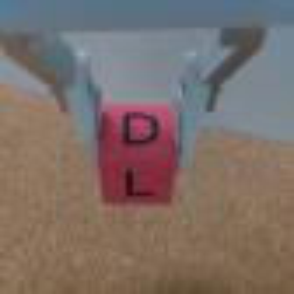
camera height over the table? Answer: The camera is at 264 millimeters.
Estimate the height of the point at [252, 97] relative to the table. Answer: Its height is 46 millimeters.
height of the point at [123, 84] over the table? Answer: Its height is 24 millimeters.
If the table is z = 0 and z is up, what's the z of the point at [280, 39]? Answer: Its height is 110 millimeters.
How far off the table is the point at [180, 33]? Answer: Its height is 93 millimeters.
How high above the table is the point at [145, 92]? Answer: Its height is 19 millimeters.
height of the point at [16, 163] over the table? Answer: Its height is 0 millimeters.
